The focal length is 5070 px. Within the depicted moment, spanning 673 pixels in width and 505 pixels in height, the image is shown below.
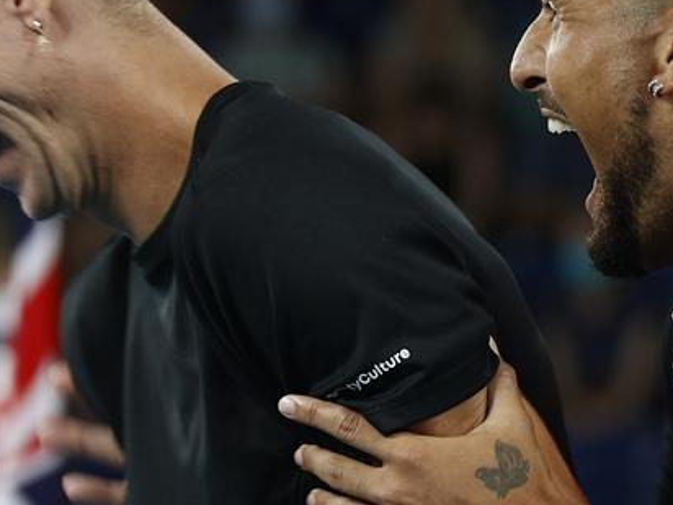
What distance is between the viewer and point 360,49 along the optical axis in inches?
787

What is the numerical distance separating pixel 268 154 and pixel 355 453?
12.3 inches

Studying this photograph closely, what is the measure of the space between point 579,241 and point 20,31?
12.2 meters

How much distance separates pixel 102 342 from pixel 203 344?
908mm

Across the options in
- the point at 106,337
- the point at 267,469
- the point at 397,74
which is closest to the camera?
the point at 267,469

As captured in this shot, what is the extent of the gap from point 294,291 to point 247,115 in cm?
40

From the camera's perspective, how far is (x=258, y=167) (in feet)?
16.4

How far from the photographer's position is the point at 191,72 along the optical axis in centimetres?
545

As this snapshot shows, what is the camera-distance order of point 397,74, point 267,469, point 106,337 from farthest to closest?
point 397,74
point 106,337
point 267,469

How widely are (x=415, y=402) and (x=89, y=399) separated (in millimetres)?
1644

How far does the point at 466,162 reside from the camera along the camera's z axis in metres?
17.7

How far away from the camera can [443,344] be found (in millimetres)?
4831

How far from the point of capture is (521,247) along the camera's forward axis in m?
17.6

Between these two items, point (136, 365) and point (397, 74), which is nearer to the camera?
point (136, 365)

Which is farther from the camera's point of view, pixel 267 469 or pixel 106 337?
pixel 106 337

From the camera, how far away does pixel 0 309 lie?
9880 millimetres

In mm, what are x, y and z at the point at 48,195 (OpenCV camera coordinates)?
(-307, -61, 5425)

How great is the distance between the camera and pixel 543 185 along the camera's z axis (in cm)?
1821

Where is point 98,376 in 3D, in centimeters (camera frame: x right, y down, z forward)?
(-29, 15, 622)

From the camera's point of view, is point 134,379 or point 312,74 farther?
point 312,74

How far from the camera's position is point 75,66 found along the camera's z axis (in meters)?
5.35

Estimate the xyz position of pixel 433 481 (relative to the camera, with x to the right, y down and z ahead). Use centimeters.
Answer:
(9, 22, 480)

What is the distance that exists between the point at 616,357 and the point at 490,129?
1.66 meters
